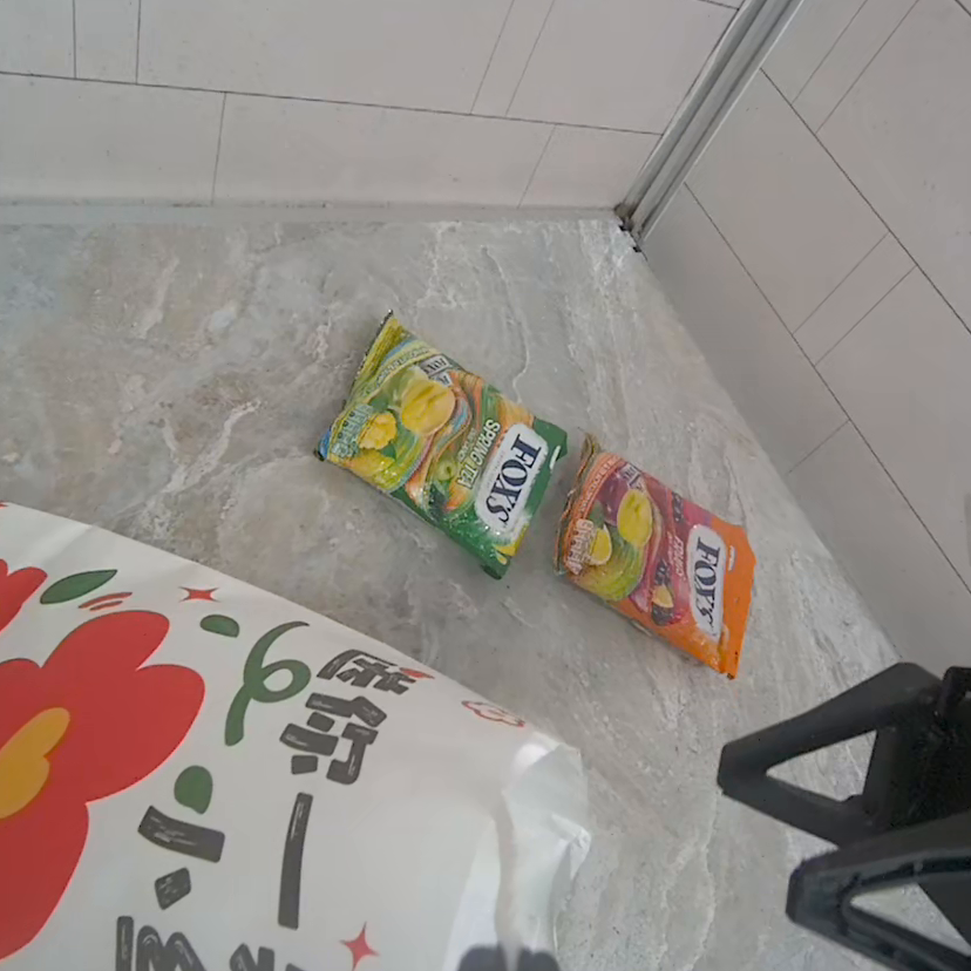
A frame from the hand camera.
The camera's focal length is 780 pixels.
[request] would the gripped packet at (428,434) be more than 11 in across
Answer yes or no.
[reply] no
